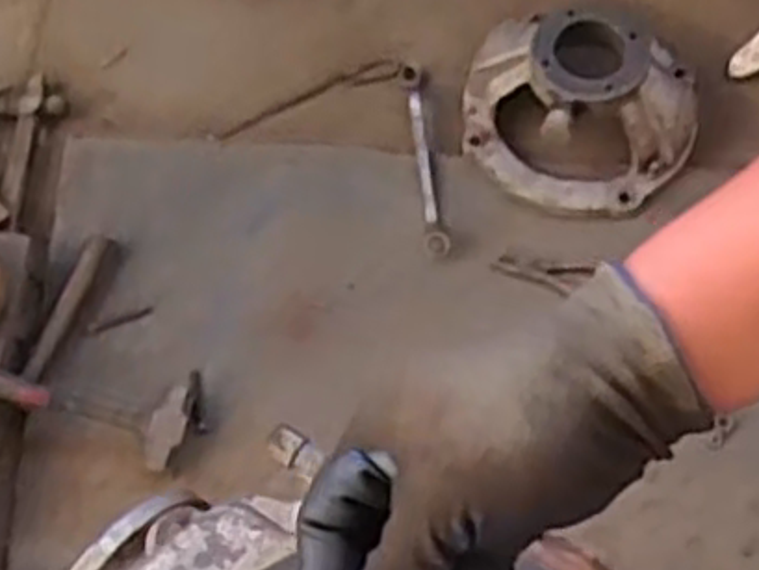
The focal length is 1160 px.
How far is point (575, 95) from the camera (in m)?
1.54
